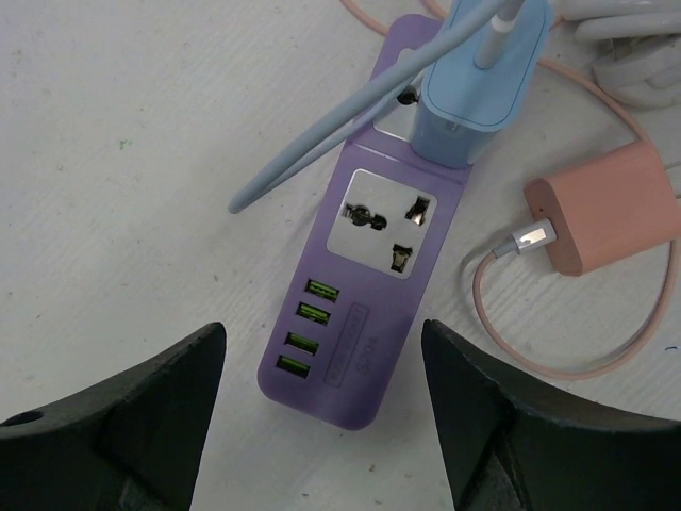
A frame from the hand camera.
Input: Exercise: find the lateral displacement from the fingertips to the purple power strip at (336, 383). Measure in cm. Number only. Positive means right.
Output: +0.4
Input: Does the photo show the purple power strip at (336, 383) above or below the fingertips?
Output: below
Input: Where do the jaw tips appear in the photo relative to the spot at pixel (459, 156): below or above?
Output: below
